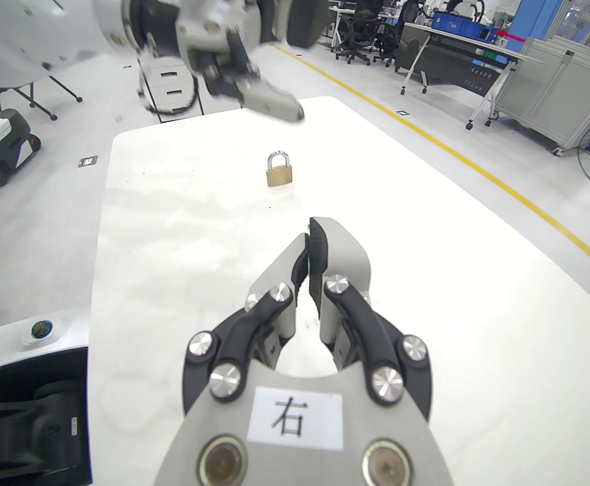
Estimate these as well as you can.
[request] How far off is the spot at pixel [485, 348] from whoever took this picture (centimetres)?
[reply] 22.5
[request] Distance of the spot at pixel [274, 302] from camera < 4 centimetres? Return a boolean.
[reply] False
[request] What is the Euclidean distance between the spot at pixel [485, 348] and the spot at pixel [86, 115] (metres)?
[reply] 3.413
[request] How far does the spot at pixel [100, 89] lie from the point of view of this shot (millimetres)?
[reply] 2618
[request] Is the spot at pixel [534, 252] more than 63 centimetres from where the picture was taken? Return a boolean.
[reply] False
